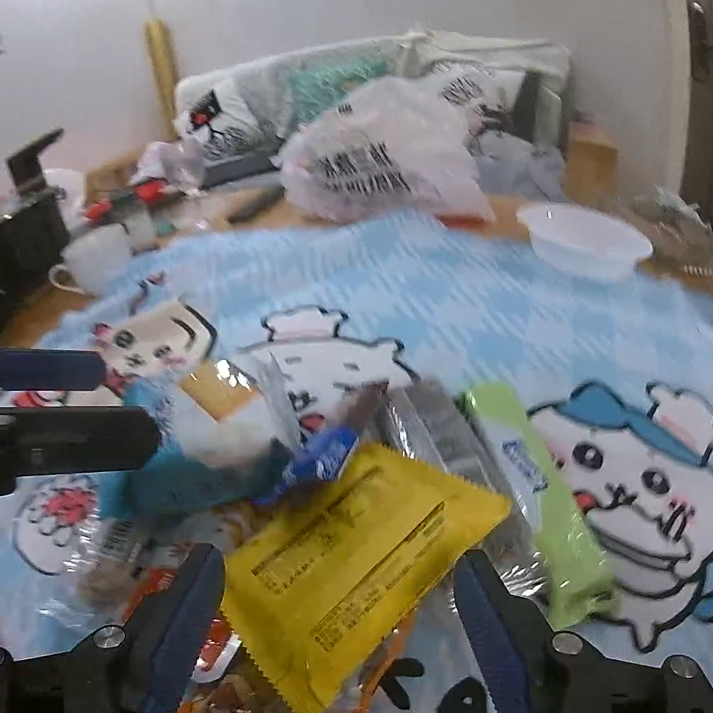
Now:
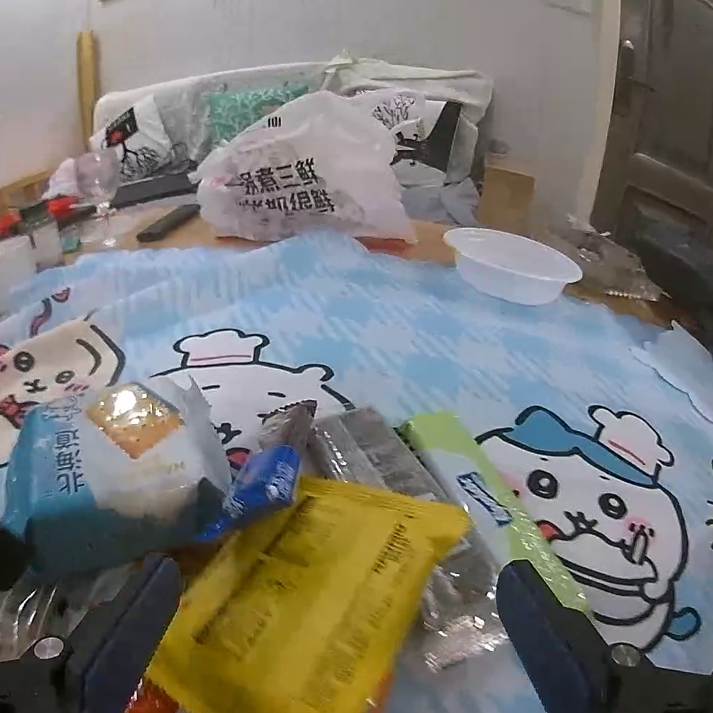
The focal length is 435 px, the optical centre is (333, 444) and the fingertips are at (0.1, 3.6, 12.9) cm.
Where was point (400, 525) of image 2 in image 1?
[439, 503]
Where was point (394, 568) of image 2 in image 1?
[422, 540]
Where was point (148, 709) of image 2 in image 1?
[214, 624]
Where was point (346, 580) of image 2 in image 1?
[381, 543]
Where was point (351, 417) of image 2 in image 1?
[415, 388]
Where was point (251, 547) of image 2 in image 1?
[314, 504]
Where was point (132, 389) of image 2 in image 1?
[219, 365]
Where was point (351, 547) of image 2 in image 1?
[393, 516]
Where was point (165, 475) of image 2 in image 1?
[243, 436]
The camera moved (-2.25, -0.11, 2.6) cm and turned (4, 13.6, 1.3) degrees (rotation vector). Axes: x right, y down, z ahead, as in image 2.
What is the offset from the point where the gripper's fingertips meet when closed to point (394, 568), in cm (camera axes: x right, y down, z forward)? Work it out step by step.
In image 1: (422, 540)
Lens distortion: small
Corrected for the turn = (422, 540) rotated by (-4, -13.6, -1.3) degrees = (321, 569)
Parallax in x = 321 - 394 = -73 px
Pixels from centre = 321 - 333 = -12 px
Depth = (focal length * move right - pixels from centre * move ahead) / parallax = (435 * (-2.25) - (-12) * 2.6) / (-73) = (-978.75 - (-31.2)) / (-73) = -947.55 / (-73) = 13.0 cm
Right of the camera = (x - centre x) * depth / focal length = (394 - 333) * 13.0 / 435 = 1.8 cm
Down from the camera = (y - centre y) * depth / focal length = (568 - 444) * 13.0 / 435 = 3.7 cm
Offset = (right, down, depth) - fingertips = (1.8, 3.7, 13.0) - (0.1, 3.6, 12.9) = (1.7, 0.1, 0.1) cm
Is that point where the fingertips would close? yes
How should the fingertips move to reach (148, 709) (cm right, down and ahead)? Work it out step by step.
In image 1: (214, 624)
Lens distortion: too large to triangulate
Depth ~ 11.2 cm
Right of the camera ~ -6.0 cm
Down from the camera ~ 8.5 cm
Offset = (right, down, depth) - fingertips = (-6.0, 8.5, 11.2) - (0.1, 3.6, 12.9) = (-6.1, 4.9, -1.7) cm
Is that point where the fingertips would close? no
